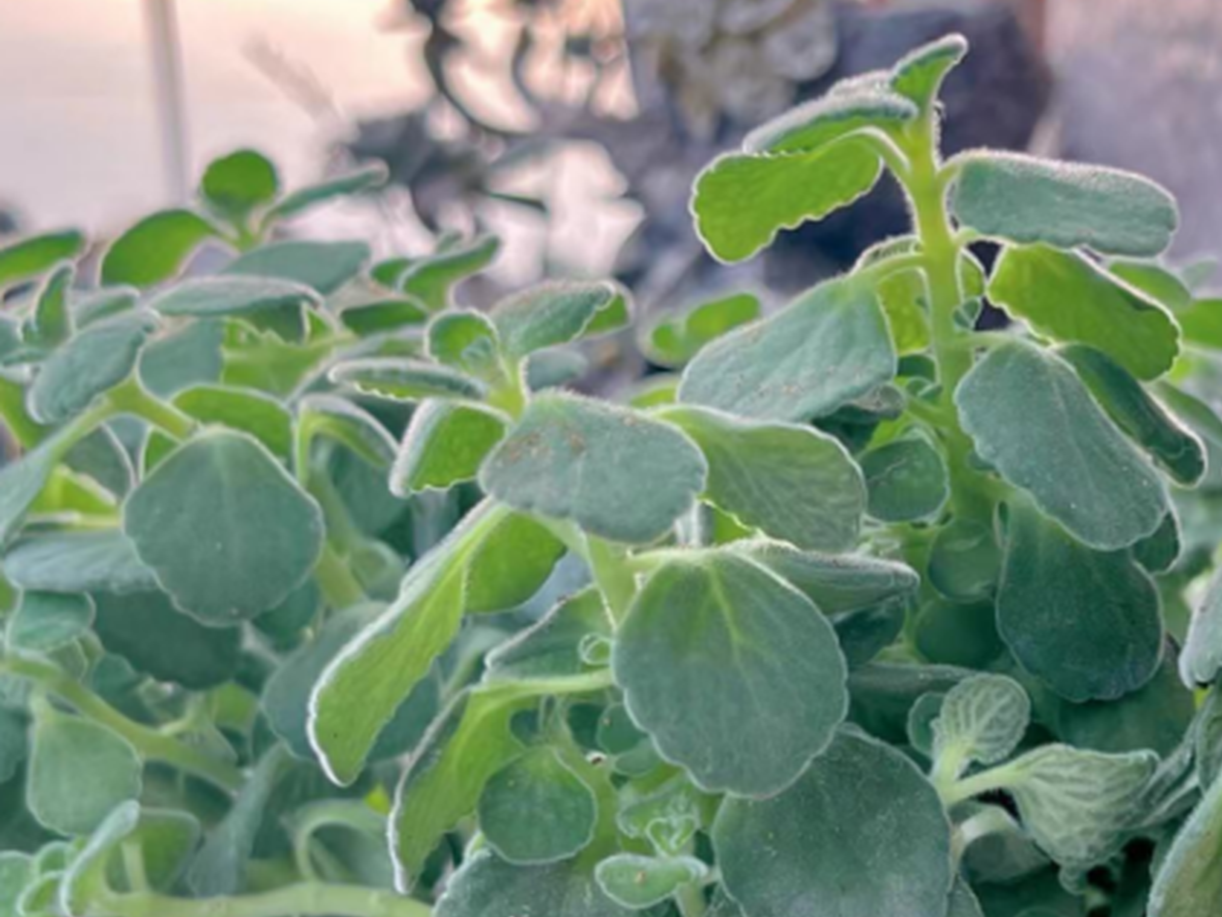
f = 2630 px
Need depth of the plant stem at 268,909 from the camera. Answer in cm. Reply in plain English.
The plant stem at 268,909 appears at a camera distance of 37.3cm.

